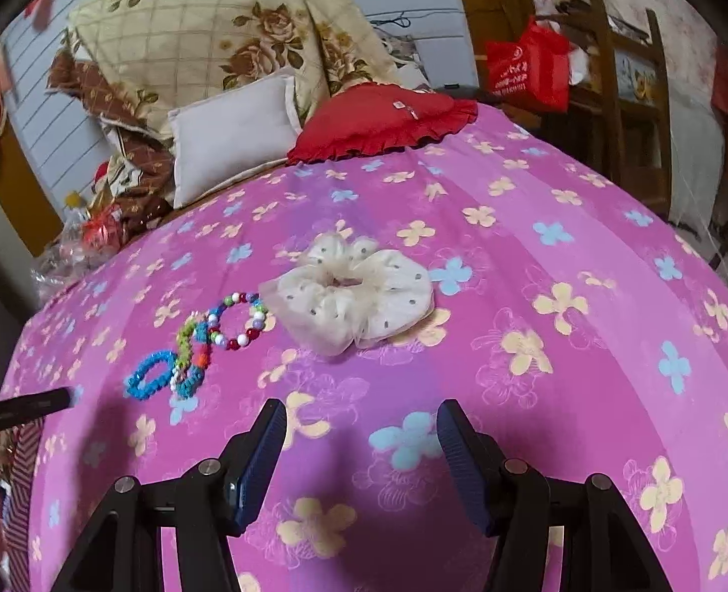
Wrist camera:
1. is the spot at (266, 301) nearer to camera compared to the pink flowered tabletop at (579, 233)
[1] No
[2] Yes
2
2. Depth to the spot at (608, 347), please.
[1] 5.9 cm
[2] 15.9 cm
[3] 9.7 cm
2
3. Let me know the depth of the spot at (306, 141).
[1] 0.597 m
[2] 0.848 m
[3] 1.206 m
1
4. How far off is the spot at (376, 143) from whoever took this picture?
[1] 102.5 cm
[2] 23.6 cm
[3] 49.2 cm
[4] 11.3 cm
3
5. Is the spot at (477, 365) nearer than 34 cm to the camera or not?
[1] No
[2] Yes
2
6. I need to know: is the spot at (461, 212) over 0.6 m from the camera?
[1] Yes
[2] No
2
